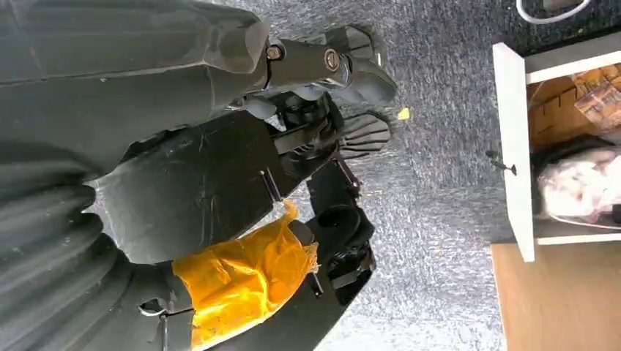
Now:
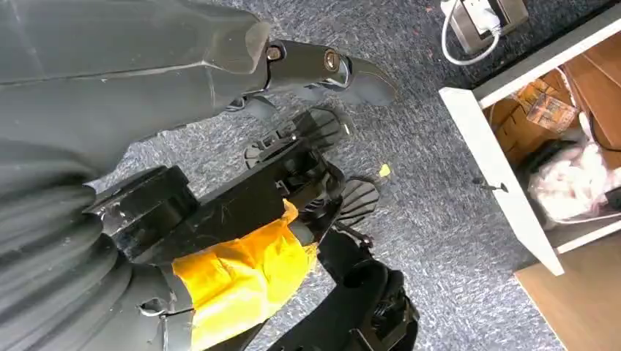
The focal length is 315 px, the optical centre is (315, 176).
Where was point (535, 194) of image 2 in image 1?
[542, 185]
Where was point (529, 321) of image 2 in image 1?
[485, 285]
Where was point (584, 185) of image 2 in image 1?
[596, 191]
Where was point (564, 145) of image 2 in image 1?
[598, 145]
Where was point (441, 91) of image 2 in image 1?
[494, 46]
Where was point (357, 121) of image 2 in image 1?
[393, 53]
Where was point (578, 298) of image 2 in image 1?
[536, 285]
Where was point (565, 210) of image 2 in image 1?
[564, 208]
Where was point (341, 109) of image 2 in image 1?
[380, 35]
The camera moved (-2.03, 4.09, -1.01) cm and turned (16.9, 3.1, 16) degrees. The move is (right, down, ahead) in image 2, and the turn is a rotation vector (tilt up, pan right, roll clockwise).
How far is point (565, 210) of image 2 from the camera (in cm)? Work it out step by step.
In image 1: (564, 208)
Lens distortion: small
With the camera's turn undone = (564, 208) rotated by (-16.9, -3.1, -16) degrees = (559, 232)
Disparity in y = 232 - 210 = 22 px
Pixels from centre = 232 - 176 = 56 px
Depth = (focal length * move down - pixels from centre * move ahead) / disparity = (315 * 4.09 - 56 * (-1.01)) / 22 = (1288.35 - (-56.56)) / 22 = 1344.91 / 22 = 61.1 cm
